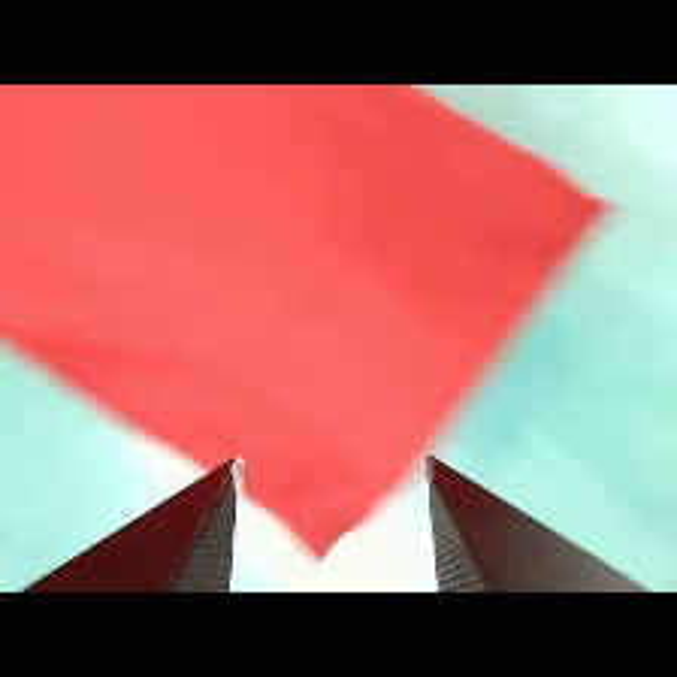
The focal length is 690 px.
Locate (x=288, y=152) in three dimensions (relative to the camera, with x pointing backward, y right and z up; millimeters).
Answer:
(-306, -2, 99)

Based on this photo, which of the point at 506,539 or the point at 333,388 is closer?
the point at 506,539

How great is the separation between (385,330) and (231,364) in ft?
0.25

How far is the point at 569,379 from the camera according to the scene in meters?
0.30

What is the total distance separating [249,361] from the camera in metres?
0.33

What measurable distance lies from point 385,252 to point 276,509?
13.4cm

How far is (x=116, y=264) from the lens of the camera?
33.4 cm

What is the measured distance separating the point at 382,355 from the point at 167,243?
11.4 cm

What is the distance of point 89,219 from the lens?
33.3cm

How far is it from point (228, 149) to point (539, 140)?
0.439ft

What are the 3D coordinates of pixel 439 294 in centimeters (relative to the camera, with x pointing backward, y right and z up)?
(-30.2, 6.3, 3.6)

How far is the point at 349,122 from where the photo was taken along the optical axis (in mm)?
299

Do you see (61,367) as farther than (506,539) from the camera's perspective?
Yes

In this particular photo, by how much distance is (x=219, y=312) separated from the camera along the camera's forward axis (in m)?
0.33

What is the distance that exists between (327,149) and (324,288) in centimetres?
6.0

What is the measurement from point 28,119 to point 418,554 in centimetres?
27.8

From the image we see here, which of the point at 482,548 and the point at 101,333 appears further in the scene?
the point at 101,333

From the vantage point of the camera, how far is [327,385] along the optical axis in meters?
0.32

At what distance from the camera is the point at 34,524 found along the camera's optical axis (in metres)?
0.38

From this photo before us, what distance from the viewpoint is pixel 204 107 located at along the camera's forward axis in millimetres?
311

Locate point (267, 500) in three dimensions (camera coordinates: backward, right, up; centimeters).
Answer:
(-33.9, -1.3, -6.1)
